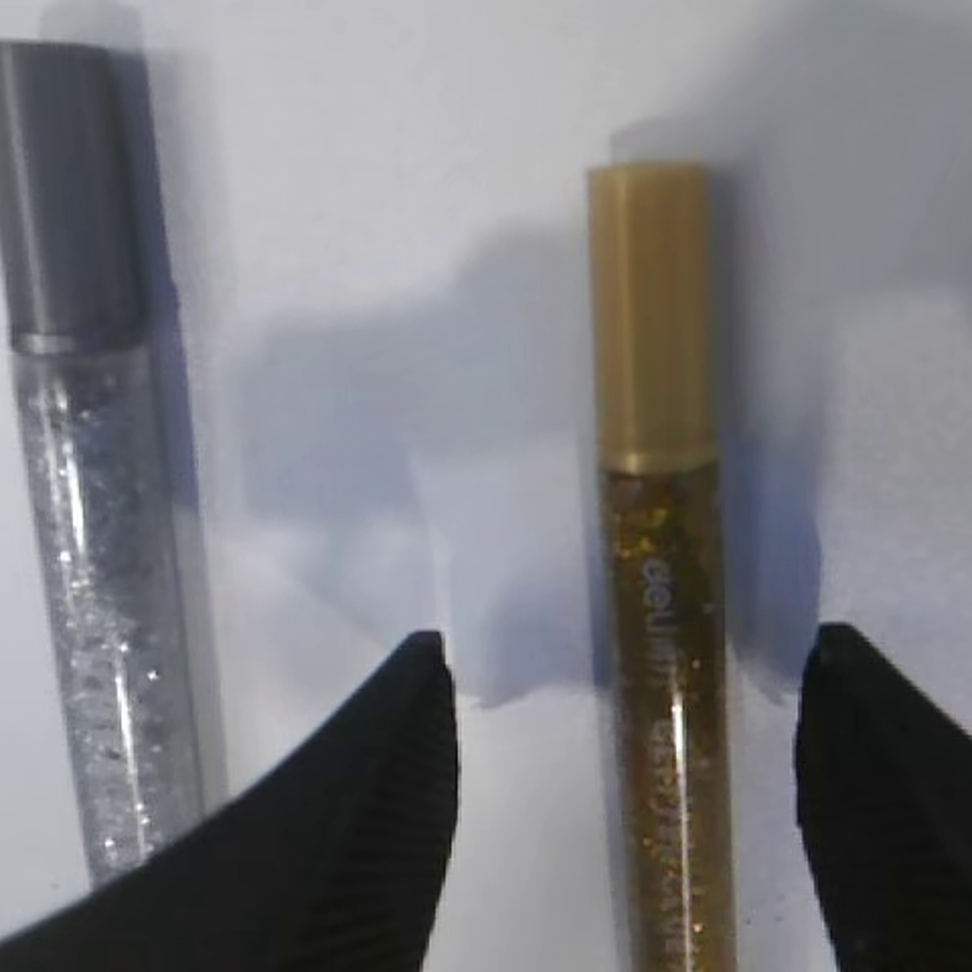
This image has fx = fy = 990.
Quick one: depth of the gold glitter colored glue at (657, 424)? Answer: 10.6 centimetres
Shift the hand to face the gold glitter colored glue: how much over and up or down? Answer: 0.4 centimetres right / 3.2 centimetres up
